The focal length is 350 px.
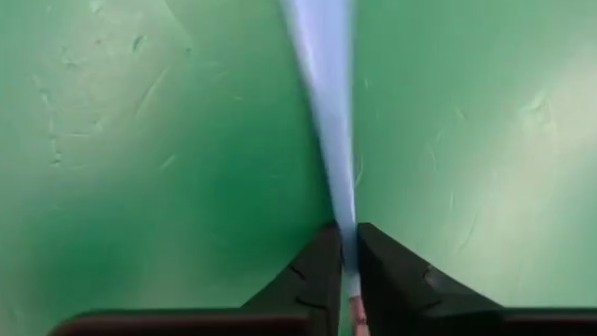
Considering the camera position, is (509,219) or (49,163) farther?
(509,219)

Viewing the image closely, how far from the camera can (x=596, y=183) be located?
0.109m

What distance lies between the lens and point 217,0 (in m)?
0.081

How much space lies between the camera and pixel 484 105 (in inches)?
3.83

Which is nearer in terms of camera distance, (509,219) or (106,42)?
(106,42)

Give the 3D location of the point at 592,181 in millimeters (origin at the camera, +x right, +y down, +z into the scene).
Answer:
(97, 4, 109)

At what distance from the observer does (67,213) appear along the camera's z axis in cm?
8.4

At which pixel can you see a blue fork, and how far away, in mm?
(328, 111), 91 mm

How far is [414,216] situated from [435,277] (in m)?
0.034

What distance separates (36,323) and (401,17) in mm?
120

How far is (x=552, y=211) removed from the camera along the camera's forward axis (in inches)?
4.26

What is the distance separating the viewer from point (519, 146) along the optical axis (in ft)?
0.338

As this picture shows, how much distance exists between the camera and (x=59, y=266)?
0.086 meters

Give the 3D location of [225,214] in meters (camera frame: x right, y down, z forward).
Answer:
(-0.019, 0.012, 0.092)

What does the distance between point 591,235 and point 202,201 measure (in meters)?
0.129

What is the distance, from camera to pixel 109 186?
0.276ft

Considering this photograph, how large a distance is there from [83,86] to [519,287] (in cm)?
14.0
